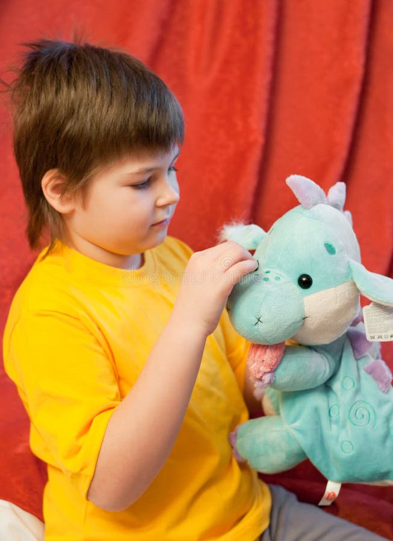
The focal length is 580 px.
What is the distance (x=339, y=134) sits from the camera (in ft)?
3.84

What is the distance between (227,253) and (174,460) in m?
0.30

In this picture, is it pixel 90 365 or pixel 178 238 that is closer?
pixel 90 365

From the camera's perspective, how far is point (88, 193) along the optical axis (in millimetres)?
753

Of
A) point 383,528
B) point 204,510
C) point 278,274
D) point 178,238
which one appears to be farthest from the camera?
point 178,238

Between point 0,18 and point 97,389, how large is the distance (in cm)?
81

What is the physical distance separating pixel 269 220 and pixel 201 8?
1.51 feet

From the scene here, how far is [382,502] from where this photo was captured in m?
0.95

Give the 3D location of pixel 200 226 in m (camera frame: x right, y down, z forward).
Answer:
(0.01, -0.09, 1.17)

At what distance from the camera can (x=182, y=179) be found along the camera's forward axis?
1175 mm

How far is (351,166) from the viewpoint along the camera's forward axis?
1.21 metres

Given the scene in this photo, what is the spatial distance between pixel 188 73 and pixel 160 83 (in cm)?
42

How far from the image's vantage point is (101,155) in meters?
0.73

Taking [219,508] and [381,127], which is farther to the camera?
[381,127]

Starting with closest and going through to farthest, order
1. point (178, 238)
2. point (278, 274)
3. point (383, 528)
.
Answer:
point (278, 274) < point (383, 528) < point (178, 238)

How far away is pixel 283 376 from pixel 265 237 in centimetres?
17

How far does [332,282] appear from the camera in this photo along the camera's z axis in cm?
64

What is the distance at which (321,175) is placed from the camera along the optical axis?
1185 millimetres

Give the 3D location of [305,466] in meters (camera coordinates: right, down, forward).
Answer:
(0.19, 0.35, 1.03)

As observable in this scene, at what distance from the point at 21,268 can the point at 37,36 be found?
450 mm

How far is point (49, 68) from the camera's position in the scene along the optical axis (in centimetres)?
77

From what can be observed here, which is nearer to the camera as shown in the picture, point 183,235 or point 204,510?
point 204,510

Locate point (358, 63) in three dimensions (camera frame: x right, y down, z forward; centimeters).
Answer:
(33, -41, 116)
